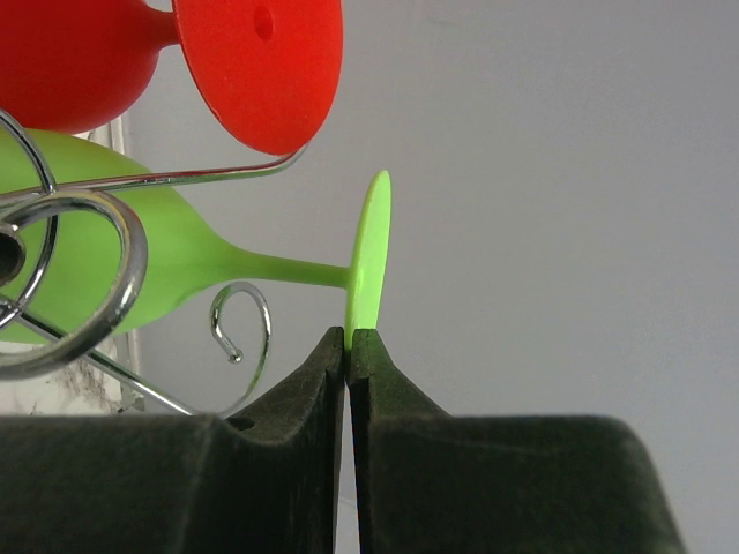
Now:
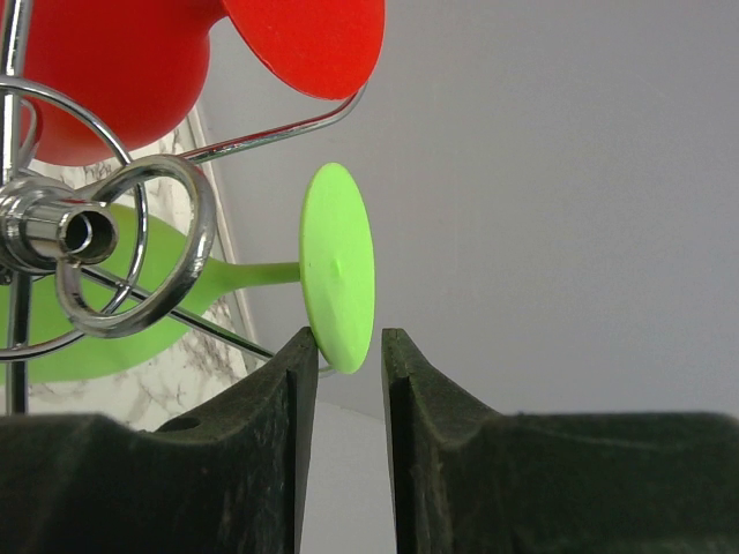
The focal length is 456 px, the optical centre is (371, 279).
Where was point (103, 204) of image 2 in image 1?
[15, 228]
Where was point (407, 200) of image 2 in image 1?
[324, 244]
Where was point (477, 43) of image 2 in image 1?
[412, 115]
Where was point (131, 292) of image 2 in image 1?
[21, 315]
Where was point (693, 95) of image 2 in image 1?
[584, 202]
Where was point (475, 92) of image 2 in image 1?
[404, 158]
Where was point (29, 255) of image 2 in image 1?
moved
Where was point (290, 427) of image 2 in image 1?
on the gripper
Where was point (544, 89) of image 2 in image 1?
[465, 169]
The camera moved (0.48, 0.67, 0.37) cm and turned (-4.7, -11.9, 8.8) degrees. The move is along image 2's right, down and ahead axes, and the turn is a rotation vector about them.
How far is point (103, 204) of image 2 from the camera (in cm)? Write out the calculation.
Same point in image 1: (15, 228)
Lens distortion: small
Without the rotation = (15, 228) rotated by (4.7, 11.9, -8.8) degrees = (140, 241)
Parallax in x = 140 − 103 = 37 px
Pixels from centre = 140 − 371 = -231 px
Depth = (focal length × move right − pixels from centre × move ahead) / parallax = (456 × 0.48 − (-231) × 0.37) / 37 = (218.88 − (-85.47)) / 37 = 304.35 / 37 = 8.2 cm
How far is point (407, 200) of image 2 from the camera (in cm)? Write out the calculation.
Same point in image 1: (324, 244)
Lens distortion: small
Without the rotation = (324, 244) rotated by (4.7, 11.9, -8.8) degrees = (411, 207)
Parallax in y = 207 − 200 = 7 px, too small to triangulate
Estimated depth ≈ 45.5 cm
